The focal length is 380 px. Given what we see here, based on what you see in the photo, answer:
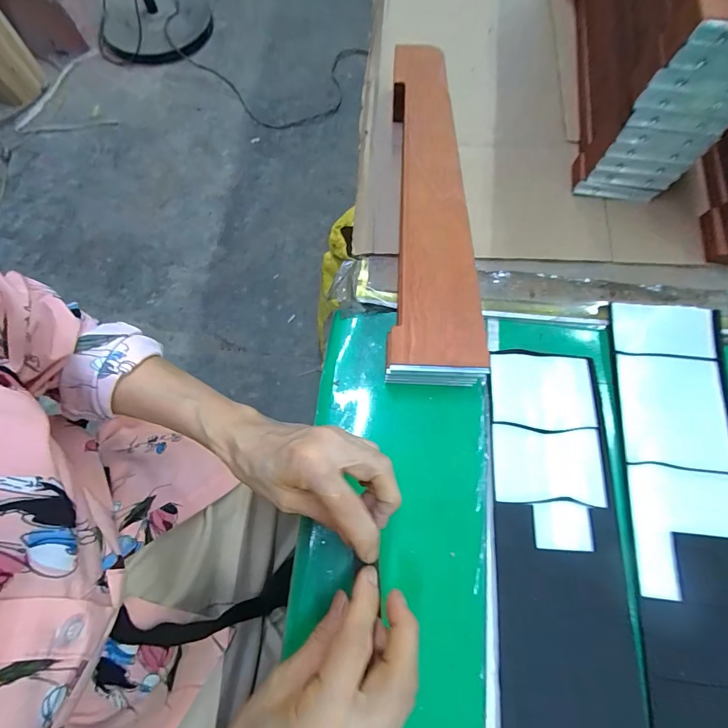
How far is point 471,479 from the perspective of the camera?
0.317 m

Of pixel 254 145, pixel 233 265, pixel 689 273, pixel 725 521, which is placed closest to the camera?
pixel 725 521

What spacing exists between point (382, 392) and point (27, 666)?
0.261 m

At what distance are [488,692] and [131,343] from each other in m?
0.371

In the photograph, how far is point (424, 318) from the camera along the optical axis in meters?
0.313

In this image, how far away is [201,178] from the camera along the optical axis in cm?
130.8

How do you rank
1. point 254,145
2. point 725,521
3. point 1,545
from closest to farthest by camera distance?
point 1,545 < point 725,521 < point 254,145

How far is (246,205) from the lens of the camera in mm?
1258

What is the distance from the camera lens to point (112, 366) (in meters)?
0.278

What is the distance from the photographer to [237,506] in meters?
0.411

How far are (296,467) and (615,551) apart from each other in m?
0.260

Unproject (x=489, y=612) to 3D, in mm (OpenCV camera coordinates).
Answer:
(95, 188, 284)

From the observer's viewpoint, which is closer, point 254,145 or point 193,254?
point 193,254

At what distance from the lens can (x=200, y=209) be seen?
4.328 ft

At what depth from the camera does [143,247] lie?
120.4 cm

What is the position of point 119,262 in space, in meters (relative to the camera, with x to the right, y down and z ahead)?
(-0.774, -0.322, 1.192)

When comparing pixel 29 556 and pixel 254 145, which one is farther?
pixel 254 145

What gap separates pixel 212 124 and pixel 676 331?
161.7 centimetres

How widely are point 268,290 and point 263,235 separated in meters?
0.190

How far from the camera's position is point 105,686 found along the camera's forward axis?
0.275 metres

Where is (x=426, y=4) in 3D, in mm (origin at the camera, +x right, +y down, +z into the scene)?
(124, -717, 752)

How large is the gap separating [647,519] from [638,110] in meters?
0.332

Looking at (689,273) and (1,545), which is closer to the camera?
(1,545)
